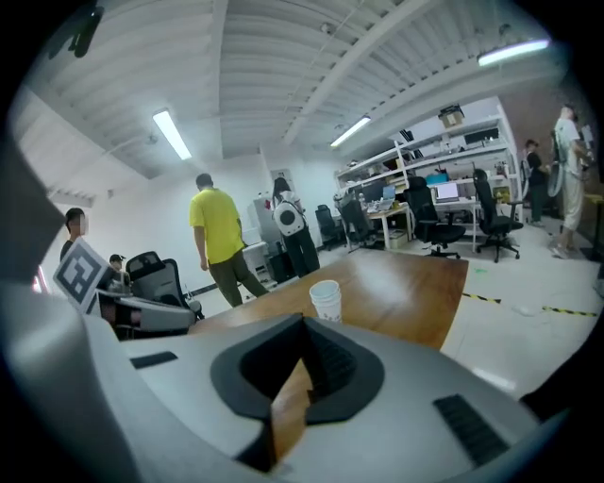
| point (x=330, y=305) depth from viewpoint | 0.32 m |
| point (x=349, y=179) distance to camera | 3.94 m |
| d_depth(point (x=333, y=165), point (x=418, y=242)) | 1.58 m |
